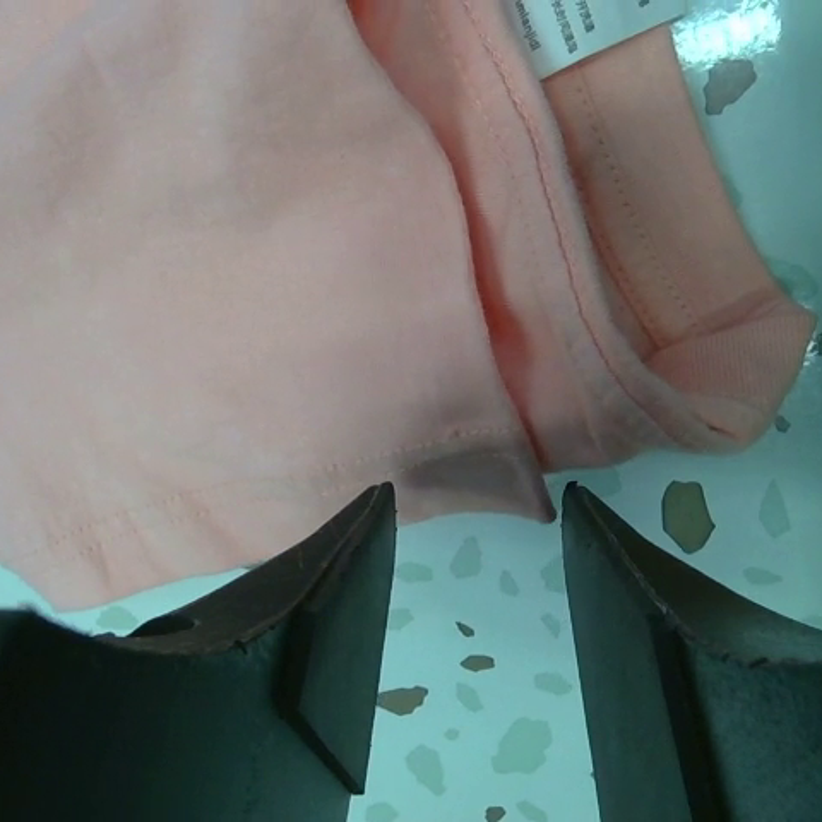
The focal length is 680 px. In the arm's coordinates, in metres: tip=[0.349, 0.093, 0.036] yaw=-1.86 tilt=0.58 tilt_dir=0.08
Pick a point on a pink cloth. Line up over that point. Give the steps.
Pink cloth: at (269, 257)
Going straight down, the gripper lands at: (489, 479)
Gap right in the picture ≈ -0.050 m
Gap up in the picture ≈ 0.051 m
Picture right, in the arm's axes = (cos(yaw), sin(yaw)) = (cos(-1.86), sin(-1.86)) = (-0.285, -0.958)
Picture up, in the arm's axes = (-sin(yaw), cos(yaw)) = (0.958, -0.285)
Move = gap right · picture right + gap up · picture up = -0.050 · (-0.285, -0.958) + 0.051 · (0.958, -0.285) = (0.063, 0.033) m
Goal = tip + move = (0.349, 0.093) + (0.063, 0.033) = (0.412, 0.126) m
Distance to move = √(0.063² + 0.033²) = 0.071 m
Lined up to begin with (within 0.02 m)? 0.071 ≥ 0.02, so no
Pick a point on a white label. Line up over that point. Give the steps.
White label: at (562, 33)
Going straight down, the gripper lands at: (489, 479)
Gap right in the picture ≈ 0.012 m
Gap up in the picture ≈ 0.095 m
Picture right, in the arm's axes = (cos(yaw), sin(yaw)) = (cos(-1.86), sin(-1.86)) = (-0.285, -0.958)
Picture up, in the arm's axes = (-sin(yaw), cos(yaw)) = (0.958, -0.285)
Move = gap right · picture right + gap up · picture up = 0.012 · (-0.285, -0.958) + 0.095 · (0.958, -0.285) = (0.088, -0.039) m
Goal = tip + move = (0.349, 0.093) + (0.088, -0.039) = (0.437, 0.054) m
Distance to move = √(0.088² + (-0.039)²) = 0.096 m
Lined up to begin with (within 0.02 m)? 0.096 ≥ 0.02, so no
